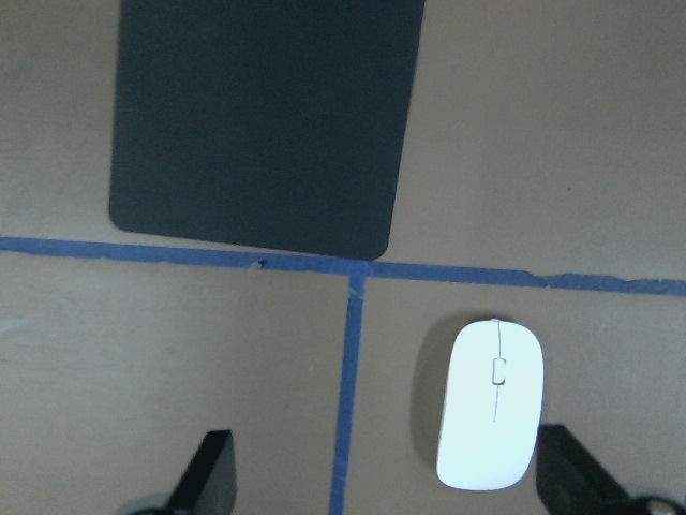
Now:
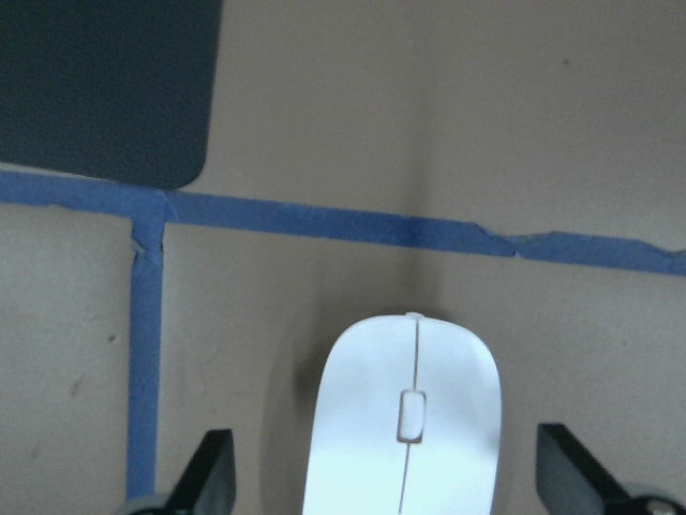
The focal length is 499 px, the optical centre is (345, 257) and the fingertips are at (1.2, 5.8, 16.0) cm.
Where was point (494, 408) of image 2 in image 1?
[540, 366]
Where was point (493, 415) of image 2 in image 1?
[540, 370]
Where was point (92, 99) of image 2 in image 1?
[332, 216]
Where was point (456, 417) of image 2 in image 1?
[521, 371]
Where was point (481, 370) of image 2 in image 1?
[532, 347]
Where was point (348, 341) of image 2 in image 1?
[464, 334]
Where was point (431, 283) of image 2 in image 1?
[503, 303]
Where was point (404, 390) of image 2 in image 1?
[494, 358]
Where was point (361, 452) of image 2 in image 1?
[473, 389]
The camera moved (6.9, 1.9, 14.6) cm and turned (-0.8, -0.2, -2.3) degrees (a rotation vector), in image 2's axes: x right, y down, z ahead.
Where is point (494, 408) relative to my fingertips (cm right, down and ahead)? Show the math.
In image 1: (540, 366)
Lens distortion: small
Corrected for the turn = (540, 366) rotated by (0.8, 0.2, 2.3) degrees = (537, 367)
Shift in x = 537 − 494 = 43 px
Pixels from centre = 537 − 345 = 192 px
Depth = (focal length × move right − pixels from centre × move ahead) / shift = (499 × 6.9 − 192 × 14.6) / 43 = (3443.1 − 2803.2) / 43 = 639.9 / 43 = 14.9 cm
Right of the camera = (x − centre x) × depth / focal length = (494 − 345) × 14.9 / 499 = 4.4 cm
Down from the camera = (y − centre y) × depth / focal length = (408 − 257) × 14.9 / 499 = 4.5 cm
From the fingertips = (right, down, depth) − fingertips = (4.4, 4.5, 14.9) − (1.2, 5.8, 16.0) = (3.2, -1.3, -1.1) cm
Between the fingers? maybe
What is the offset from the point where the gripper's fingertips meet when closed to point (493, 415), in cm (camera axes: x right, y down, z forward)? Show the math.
In image 1: (540, 370)
Lens distortion: small
Corrected for the turn = (540, 370) rotated by (0.8, 0.2, 2.3) degrees = (537, 371)
Shift in x = 537 − 493 = 44 px
Pixels from centre = 537 − 345 = 192 px
Depth = (focal length × move right − pixels from centre × move ahead) / shift = (499 × 6.9 − 192 × 14.6) / 44 = (3443.1 − 2803.2) / 44 = 639.9 / 44 = 14.5 cm
Right of the camera = (x − centre x) × depth / focal length = (493 − 345) × 14.5 / 499 = 4.3 cm
Down from the camera = (y − centre y) × depth / focal length = (415 − 257) × 14.5 / 499 = 4.6 cm
From the fingertips = (right, down, depth) − fingertips = (4.3, 4.6, 14.5) − (1.2, 5.8, 16.0) = (3.1, -1.2, -1.5) cm
Between the fingers? maybe
